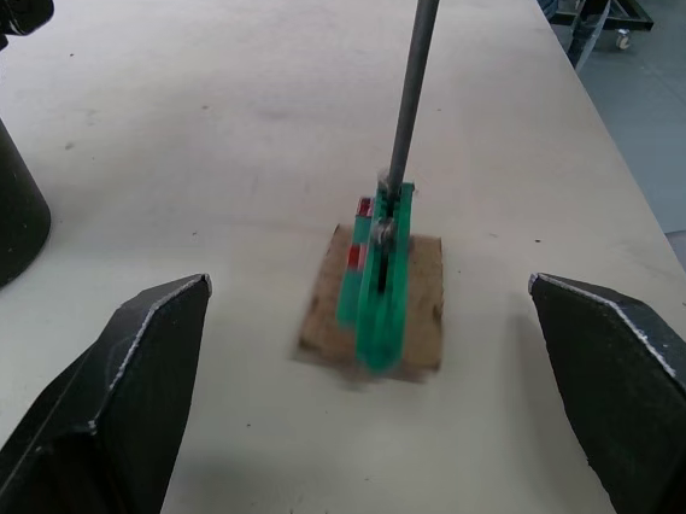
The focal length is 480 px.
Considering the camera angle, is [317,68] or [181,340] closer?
[181,340]

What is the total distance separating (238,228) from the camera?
0.120 m

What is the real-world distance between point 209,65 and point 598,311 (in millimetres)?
157

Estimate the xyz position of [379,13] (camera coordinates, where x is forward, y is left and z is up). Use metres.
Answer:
(0.215, -0.016, 0.111)

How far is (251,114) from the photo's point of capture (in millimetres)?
155

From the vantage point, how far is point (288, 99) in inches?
6.35

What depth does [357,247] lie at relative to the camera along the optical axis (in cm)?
10.0

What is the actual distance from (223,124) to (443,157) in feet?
0.228

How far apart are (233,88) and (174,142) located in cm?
3.5

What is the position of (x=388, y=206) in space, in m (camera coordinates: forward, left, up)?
(0.097, -0.009, 0.010)

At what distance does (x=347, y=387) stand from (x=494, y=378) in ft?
0.098

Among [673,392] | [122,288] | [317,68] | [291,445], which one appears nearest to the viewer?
[673,392]

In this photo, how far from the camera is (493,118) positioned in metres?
0.159

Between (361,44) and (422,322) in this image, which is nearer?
(422,322)

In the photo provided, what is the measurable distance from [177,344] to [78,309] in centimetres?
3.4

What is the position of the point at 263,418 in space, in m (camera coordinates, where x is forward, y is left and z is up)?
(0.087, 0.015, -0.030)

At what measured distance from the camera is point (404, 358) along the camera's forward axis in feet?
0.307

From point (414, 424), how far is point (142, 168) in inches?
4.00

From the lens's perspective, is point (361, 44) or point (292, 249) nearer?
point (292, 249)

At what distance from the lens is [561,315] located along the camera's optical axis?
9.0 cm

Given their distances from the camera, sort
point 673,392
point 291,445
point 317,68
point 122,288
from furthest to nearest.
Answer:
point 317,68 → point 122,288 → point 291,445 → point 673,392

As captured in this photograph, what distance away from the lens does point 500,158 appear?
0.144 metres

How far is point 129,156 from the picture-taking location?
13.7cm
